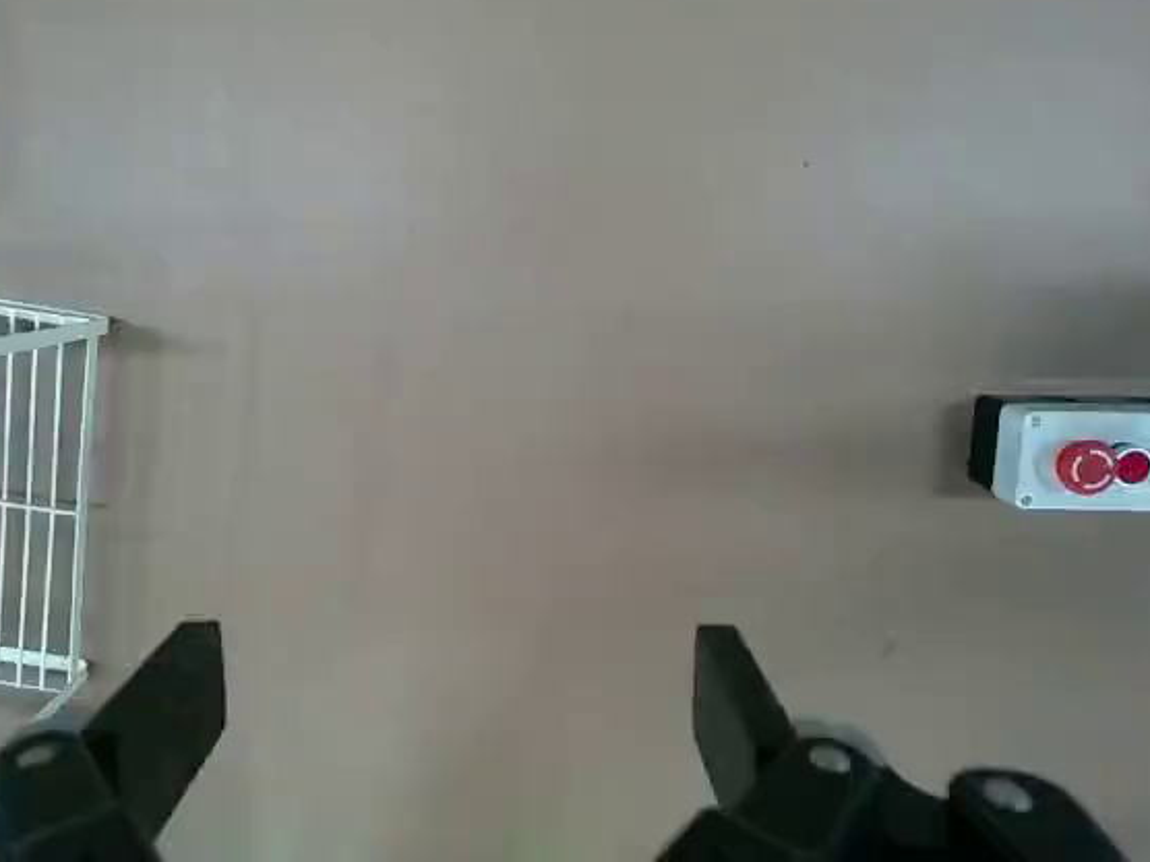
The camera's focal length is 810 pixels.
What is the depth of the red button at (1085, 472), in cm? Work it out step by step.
True size ≈ 3.6 cm
Endpoints: (1085, 441), (1085, 495)
Size in the image = 495 − 441 = 54 px
Depth = focal length × true size / size in the image = 810 × 3.6 / 54 = 54.0 cm
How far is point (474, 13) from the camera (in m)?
0.583
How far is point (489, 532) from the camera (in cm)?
64.5
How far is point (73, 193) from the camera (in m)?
0.611
